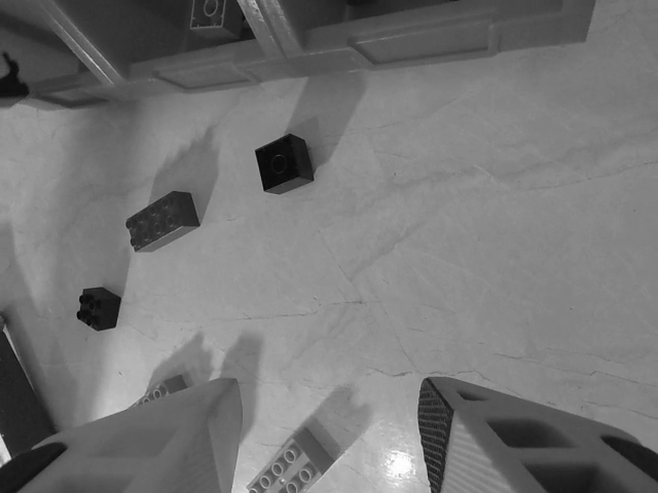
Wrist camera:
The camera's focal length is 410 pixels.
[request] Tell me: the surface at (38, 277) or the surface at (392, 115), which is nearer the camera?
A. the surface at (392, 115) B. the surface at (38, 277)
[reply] A.
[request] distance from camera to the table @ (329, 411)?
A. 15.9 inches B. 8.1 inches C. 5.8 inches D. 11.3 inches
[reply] D.
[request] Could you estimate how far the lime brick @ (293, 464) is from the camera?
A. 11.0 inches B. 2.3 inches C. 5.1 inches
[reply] A.
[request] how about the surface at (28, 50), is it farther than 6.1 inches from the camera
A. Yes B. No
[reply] A.
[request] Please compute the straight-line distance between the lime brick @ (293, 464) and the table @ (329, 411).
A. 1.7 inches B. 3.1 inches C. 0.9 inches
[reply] A.
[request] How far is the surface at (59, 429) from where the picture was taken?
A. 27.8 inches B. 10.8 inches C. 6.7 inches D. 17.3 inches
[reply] D.
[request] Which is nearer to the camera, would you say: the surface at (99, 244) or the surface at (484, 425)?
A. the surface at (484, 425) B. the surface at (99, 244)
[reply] A.
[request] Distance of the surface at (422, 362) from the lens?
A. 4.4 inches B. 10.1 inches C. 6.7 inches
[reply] B.
